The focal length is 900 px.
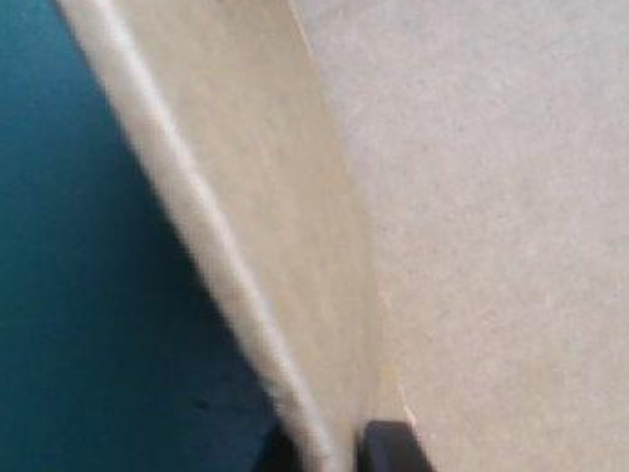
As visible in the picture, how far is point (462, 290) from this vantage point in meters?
0.213

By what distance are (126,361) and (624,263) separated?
0.395 ft

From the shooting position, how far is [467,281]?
21.3 cm

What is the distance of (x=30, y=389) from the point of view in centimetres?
21.2

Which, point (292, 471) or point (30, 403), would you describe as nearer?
point (292, 471)

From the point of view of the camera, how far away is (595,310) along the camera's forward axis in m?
0.215

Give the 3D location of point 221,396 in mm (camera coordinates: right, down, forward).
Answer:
(-22, 39, 218)

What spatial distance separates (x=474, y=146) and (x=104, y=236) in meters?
0.088

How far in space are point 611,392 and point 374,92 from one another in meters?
0.093

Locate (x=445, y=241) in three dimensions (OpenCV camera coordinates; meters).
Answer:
(0.031, 0.001, 0.211)

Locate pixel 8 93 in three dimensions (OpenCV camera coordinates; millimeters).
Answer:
(-68, -32, 204)

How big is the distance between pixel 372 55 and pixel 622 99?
2.31 inches

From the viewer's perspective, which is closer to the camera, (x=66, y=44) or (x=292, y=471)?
(x=292, y=471)

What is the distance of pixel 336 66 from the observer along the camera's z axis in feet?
0.671

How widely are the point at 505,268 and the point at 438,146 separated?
3.3 centimetres

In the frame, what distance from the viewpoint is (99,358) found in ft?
0.699

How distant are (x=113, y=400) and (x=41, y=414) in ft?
0.055

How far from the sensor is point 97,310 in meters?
0.212

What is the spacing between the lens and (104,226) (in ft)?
0.687

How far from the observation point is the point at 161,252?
212 mm
